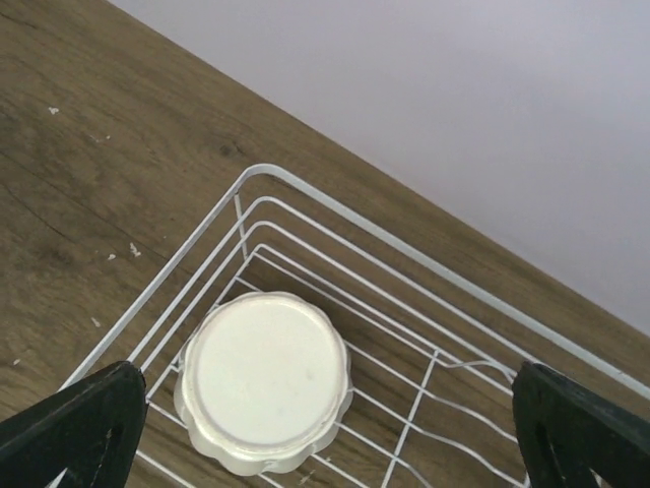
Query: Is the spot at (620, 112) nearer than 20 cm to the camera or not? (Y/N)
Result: N.
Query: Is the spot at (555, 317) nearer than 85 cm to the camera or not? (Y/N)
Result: Y.
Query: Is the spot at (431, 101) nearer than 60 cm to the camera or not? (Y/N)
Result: Y.
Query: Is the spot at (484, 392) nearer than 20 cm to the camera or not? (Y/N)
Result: N.
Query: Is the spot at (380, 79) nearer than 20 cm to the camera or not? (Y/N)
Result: N.
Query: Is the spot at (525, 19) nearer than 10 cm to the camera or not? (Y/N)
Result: N.
